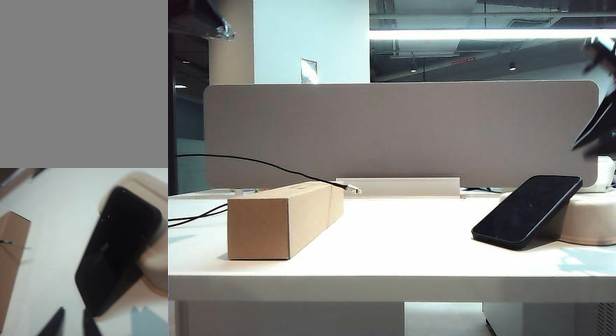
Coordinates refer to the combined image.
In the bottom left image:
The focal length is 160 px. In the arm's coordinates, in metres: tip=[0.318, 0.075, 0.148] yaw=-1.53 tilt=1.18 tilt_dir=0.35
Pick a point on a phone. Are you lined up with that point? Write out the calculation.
Phone: pixel (118, 249)
Where the gripper would land if lowered straight down: (148, 330)
Gap right in the image ≈ 0.003 m
Gap up in the image ≈ 0.072 m
Image right, in the arm's axes = (cos(yaw), sin(yaw)) = (cos(-1.53), sin(-1.53)) = (0.041, -0.999)
Image up, in the arm's axes = (-sin(yaw), cos(yaw)) = (0.999, 0.041)
Move = gap right * image right + gap up * image up = 0.003 * (0.041, -0.999) + 0.072 * (0.999, 0.041) = (0.072, 0.000) m
New position = tip + move = (0.318, 0.075) + (0.072, 0.000) = (0.390, 0.075) m
Distance to move = sqrt(0.072^2 + 0.000^2) = 0.072 m
Lined up (within 0.02 m)? 0.072 >= 0.02, so no
